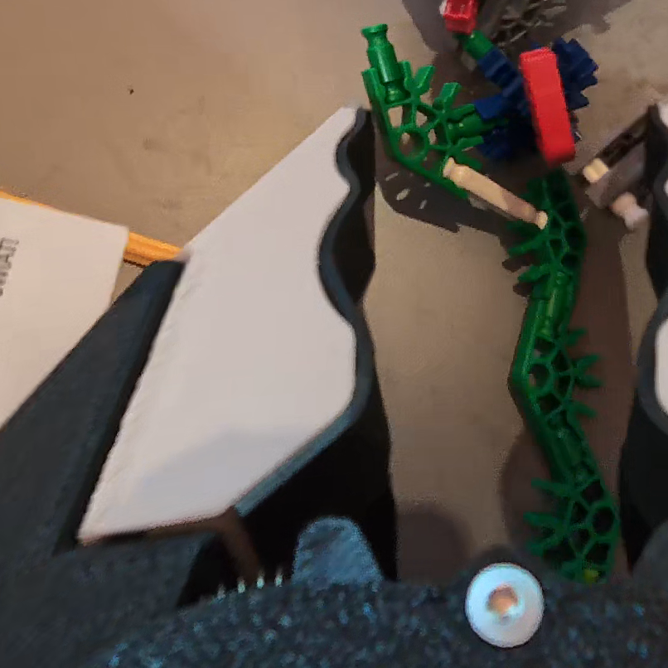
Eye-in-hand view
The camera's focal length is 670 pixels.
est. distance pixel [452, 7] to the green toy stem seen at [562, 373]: 9.5 cm
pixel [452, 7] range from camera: 14.3 cm
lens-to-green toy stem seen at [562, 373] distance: 16.7 cm
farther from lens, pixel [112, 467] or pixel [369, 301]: pixel [369, 301]
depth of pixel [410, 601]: 5.8 cm
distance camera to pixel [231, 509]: 7.2 cm
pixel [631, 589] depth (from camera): 5.4 cm
